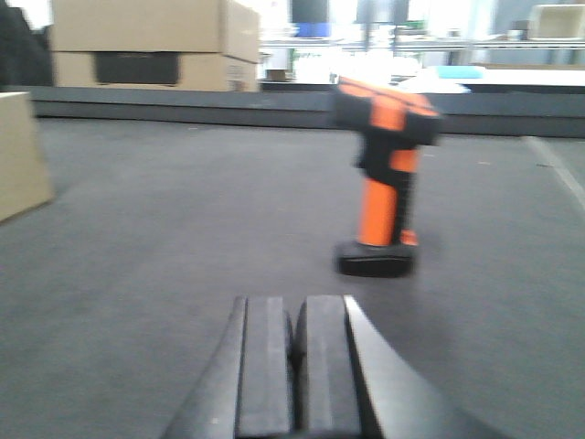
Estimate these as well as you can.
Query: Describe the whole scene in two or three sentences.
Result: An orange and black handheld device, which looks like a barcode scanner, stands upright on a dark grey surface in front of a pair of gripper jaws. Brown cardboard boxes sit at the left edge and beyond the raised rim at the back. The background is bright and blurry, with what look like shelves or tables.
Query: Distance of the point at 489,341 from the lens? In mm, please. Reply in plain English.
Result: I'd estimate 353 mm.
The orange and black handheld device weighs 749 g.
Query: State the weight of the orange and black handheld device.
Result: 749 g
Query: Measure the straight-line distance from the scanner gun at pixel 384,183 to the point at 489,341. In mm, please. Reply in plain English.
Result: approx 159 mm
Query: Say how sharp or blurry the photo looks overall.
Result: Somewhat blurry and low-resolution
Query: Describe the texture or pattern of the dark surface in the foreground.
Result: Mostly plain, with a matte, slightly mottled look
